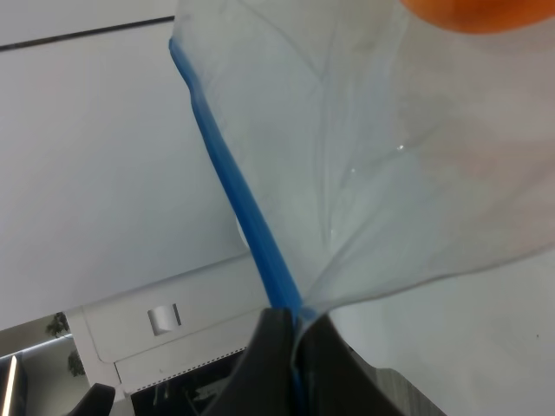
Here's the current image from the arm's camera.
Operator: How far does the spot at pixel x=44, y=55 lie from the point of view of this shot?
Robot: About 62.0 cm
Operator: Can you see whether the spot at pixel x=253, y=386 or the spot at pixel x=449, y=367 is farther from the camera?
Robot: The spot at pixel x=449, y=367
Operator: Could you estimate how far the spot at pixel x=539, y=295 is from the camera?
Robot: About 23.4 cm
Operator: Work out how far the spot at pixel x=153, y=29 is from the camera's viewpoint.
Robot: About 63.7 cm
Operator: Is the spot at pixel x=111, y=363 farther from the camera than the spot at pixel x=71, y=83, or is it the other way around?
Robot: The spot at pixel x=111, y=363
